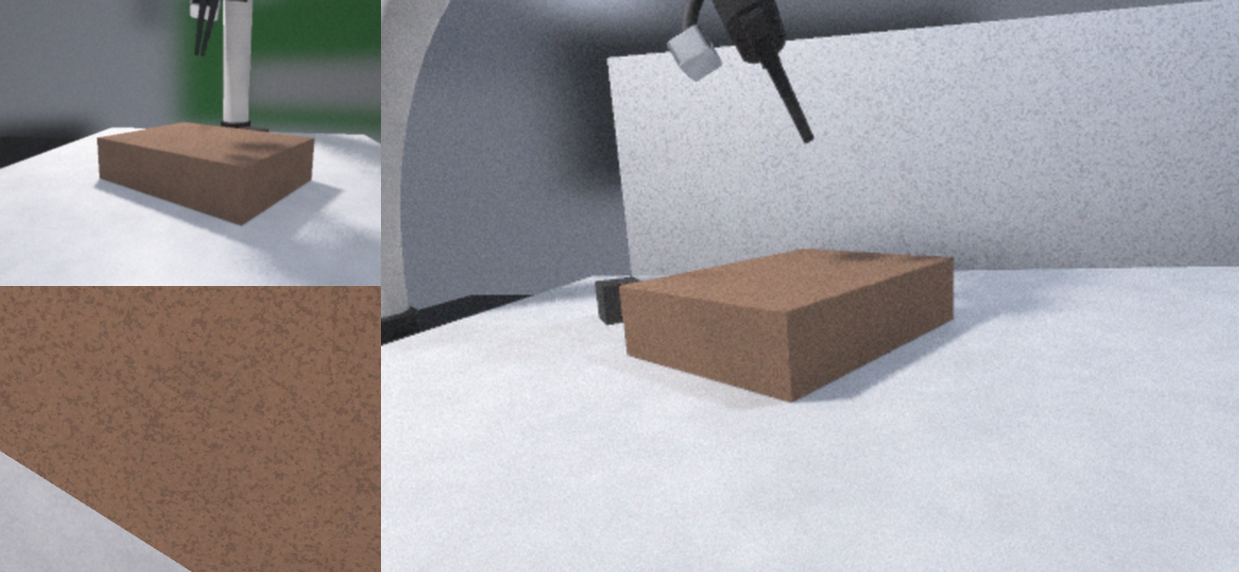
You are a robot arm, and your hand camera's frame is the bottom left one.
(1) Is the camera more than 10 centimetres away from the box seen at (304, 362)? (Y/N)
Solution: Y.
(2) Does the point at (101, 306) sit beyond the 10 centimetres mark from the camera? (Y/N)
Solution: Y.
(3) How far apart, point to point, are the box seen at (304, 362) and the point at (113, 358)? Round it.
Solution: ~6 centimetres.
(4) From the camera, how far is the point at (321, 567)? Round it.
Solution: ~23 centimetres.
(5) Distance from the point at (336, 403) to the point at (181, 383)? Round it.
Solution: ~5 centimetres.
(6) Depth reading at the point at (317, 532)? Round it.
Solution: ~22 centimetres.
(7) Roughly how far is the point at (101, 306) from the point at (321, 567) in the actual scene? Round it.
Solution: ~11 centimetres.
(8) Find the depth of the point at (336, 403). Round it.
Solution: ~20 centimetres.
